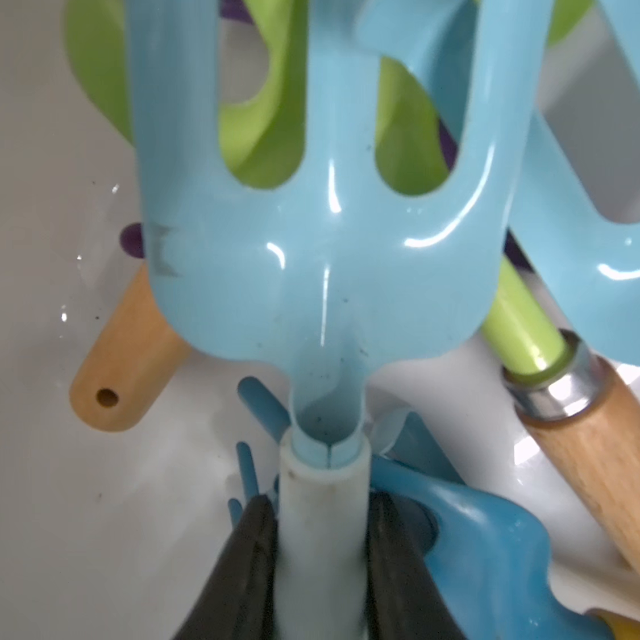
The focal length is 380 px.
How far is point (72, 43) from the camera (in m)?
0.063
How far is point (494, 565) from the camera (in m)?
0.091
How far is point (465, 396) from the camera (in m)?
0.111
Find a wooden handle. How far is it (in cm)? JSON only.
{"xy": [138, 352], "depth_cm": 9.8}
